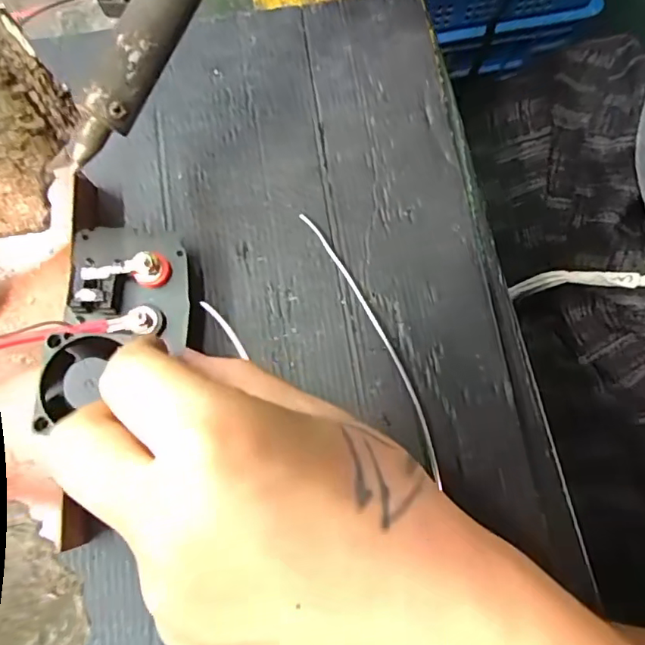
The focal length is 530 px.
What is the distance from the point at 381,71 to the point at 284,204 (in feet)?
0.29

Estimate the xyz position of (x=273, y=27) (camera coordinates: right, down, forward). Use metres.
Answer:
(-0.026, -0.158, 0.285)

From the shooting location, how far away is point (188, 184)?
0.878ft

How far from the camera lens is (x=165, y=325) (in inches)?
9.07

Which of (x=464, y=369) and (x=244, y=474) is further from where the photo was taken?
(x=464, y=369)

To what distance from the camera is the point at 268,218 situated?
26.3cm

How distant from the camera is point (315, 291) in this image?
0.25 meters

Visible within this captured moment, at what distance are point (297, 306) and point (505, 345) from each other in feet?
0.32

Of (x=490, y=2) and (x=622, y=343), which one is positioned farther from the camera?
(x=490, y=2)

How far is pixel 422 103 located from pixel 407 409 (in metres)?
0.15

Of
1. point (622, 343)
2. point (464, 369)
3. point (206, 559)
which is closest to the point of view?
point (206, 559)

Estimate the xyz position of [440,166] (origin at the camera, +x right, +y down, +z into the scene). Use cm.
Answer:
(5.8, -7.7, 26.2)

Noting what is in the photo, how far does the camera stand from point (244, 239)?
26.1 centimetres

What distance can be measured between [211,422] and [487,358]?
0.15m

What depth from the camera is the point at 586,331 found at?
0.35m

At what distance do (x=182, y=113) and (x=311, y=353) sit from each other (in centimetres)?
14.2

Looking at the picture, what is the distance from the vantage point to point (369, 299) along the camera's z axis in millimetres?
250

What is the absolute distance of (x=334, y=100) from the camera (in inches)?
10.77

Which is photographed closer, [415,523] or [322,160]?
[415,523]

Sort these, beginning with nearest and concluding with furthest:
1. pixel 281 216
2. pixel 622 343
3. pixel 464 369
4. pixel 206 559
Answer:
pixel 206 559
pixel 464 369
pixel 281 216
pixel 622 343

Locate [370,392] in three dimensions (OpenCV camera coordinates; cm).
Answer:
(2.2, 3.2, 23.9)

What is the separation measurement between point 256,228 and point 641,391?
25.7cm

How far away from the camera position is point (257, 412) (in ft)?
0.43
